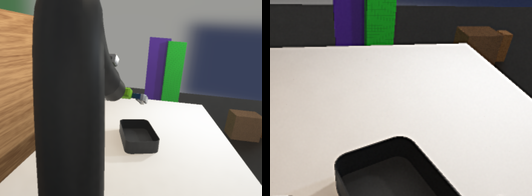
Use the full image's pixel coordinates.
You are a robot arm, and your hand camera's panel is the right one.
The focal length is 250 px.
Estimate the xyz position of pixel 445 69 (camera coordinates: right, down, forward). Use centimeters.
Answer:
(11.8, -7.7, 69.8)

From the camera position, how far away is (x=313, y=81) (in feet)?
1.922

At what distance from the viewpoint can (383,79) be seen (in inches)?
24.51

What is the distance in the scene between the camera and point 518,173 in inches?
16.19

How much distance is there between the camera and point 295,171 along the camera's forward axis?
37.1 centimetres

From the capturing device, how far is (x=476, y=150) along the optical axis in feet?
1.463

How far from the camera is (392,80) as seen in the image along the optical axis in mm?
622

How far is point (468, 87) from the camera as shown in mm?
627

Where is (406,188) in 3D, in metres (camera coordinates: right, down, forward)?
(0.007, 0.131, 0.362)

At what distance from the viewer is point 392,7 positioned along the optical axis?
65.48 inches

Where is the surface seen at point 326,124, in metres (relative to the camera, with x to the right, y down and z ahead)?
(-0.138, 0.050, 0.465)

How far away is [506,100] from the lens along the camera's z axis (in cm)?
59.3
